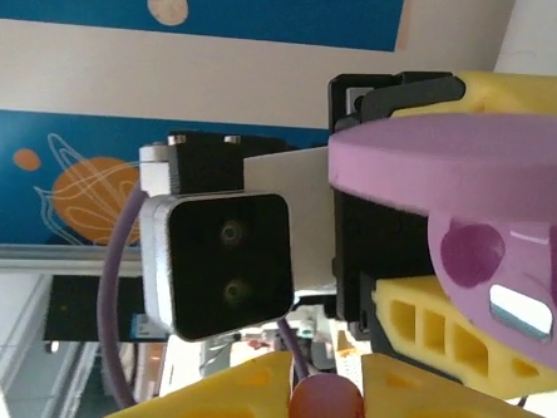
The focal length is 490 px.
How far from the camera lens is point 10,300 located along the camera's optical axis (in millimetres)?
4395

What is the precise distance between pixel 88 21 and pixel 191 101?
16.0 cm

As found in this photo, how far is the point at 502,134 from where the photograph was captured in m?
0.072

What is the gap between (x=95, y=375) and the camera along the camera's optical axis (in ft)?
18.394

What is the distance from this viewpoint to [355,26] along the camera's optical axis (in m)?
0.655

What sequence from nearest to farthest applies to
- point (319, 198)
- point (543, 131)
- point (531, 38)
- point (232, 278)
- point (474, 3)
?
point (543, 131) < point (232, 278) < point (319, 198) < point (531, 38) < point (474, 3)

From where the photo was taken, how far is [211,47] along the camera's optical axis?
0.665 m

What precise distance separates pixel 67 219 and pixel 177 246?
0.728m

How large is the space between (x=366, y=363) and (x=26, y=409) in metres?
5.404

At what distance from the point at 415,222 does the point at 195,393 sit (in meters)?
0.109

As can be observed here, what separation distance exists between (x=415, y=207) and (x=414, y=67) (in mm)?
675

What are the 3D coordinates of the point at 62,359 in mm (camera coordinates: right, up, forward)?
(-2158, -1509, 5153)

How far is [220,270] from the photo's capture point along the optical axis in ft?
0.477

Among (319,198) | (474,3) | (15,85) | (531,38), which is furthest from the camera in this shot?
(15,85)

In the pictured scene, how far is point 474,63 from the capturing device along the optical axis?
2.259 ft

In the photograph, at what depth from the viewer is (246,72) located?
685mm

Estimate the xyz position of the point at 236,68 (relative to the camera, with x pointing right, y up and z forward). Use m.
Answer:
(-0.057, 0.193, 0.681)

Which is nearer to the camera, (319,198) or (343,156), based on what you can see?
(343,156)

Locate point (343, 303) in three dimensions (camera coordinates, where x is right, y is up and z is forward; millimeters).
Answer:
(22, -31, 163)

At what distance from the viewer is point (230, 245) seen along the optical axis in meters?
0.147

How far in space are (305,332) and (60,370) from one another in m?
4.497

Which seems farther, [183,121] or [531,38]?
[183,121]

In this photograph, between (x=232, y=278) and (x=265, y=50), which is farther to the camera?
(x=265, y=50)
